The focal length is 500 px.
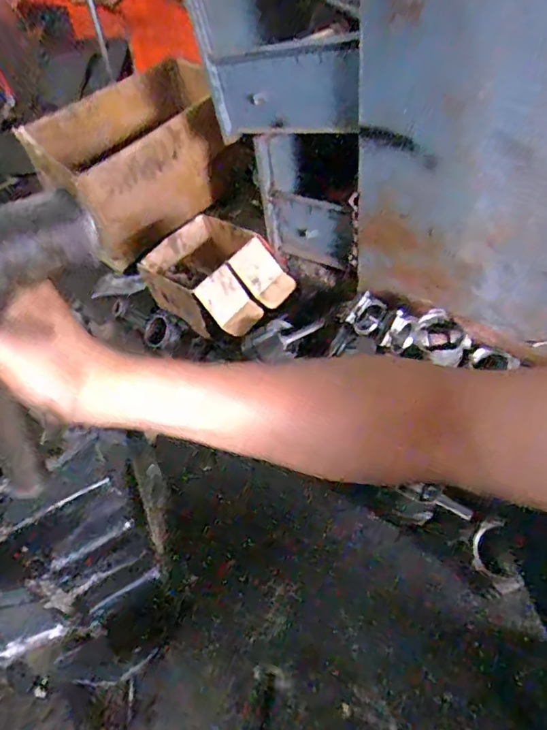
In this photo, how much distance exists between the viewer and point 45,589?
0.473 meters

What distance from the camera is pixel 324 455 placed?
34.7 cm

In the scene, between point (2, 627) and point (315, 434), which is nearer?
point (315, 434)

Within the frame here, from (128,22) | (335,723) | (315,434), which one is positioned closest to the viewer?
(315,434)

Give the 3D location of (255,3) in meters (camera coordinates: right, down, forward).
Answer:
(-0.042, -0.835, 1.145)

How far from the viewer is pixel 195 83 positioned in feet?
5.453

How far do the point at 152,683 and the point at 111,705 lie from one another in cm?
5.6

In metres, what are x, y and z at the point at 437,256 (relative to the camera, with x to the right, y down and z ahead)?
(0.303, -0.201, 0.916)

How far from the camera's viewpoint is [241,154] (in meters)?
1.438

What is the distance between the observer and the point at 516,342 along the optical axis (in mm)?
930

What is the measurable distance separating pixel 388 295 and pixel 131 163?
72.1 centimetres

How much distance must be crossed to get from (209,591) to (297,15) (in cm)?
113.2

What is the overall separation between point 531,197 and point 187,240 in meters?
0.762

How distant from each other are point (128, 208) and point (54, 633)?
3.447 ft

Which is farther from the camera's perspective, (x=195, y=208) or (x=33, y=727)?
(x=195, y=208)

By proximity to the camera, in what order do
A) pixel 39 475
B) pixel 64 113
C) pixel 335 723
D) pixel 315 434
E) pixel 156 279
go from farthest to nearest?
pixel 64 113 > pixel 156 279 > pixel 335 723 > pixel 39 475 > pixel 315 434

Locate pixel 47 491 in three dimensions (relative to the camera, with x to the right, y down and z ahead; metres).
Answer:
(-0.213, 0.119, 0.467)

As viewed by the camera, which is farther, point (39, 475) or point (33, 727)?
point (33, 727)

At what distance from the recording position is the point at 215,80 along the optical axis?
41.23 inches

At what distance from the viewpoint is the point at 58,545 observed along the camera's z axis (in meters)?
0.467

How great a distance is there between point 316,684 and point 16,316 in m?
0.621

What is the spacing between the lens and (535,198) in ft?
2.347

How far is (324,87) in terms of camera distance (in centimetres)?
88.4
